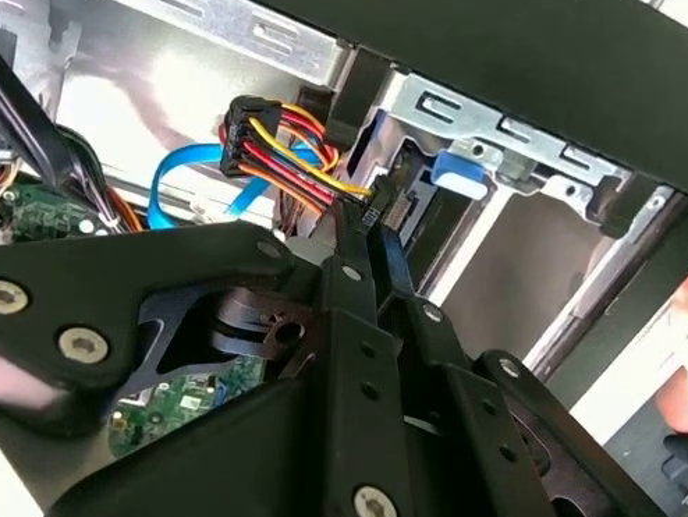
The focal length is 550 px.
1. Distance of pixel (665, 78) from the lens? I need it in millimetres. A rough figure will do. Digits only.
147
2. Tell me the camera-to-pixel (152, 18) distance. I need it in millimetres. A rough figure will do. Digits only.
279
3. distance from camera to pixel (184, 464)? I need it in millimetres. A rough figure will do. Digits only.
67
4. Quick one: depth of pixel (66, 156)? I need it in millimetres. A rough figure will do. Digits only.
194
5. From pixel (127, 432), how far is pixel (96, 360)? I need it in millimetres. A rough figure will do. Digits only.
371
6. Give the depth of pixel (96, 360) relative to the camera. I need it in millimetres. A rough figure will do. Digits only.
70
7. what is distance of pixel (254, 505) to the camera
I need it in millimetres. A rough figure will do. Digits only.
67
